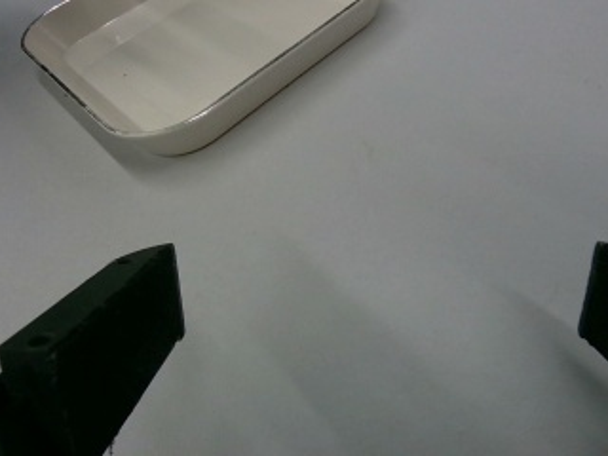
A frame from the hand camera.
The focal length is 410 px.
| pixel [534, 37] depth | 168 mm. |
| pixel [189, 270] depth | 139 mm. |
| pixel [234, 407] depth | 111 mm. |
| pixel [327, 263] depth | 129 mm. |
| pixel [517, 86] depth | 154 mm. |
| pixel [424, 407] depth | 99 mm. |
